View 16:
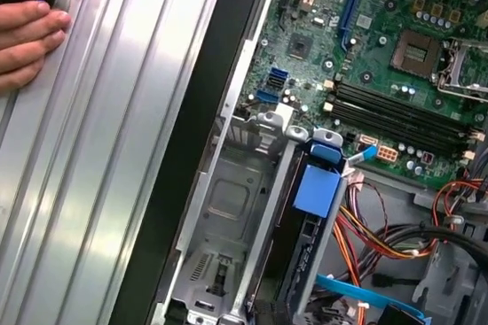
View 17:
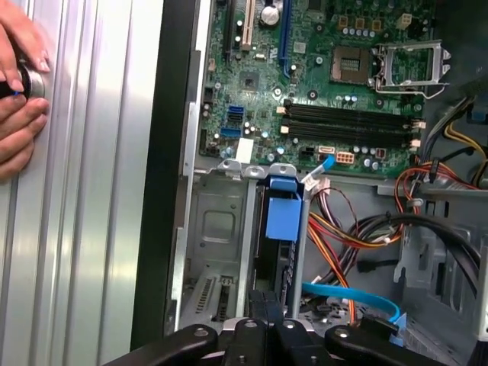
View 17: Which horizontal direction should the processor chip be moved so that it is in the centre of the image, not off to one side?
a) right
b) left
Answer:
b
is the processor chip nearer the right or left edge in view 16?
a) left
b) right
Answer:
b
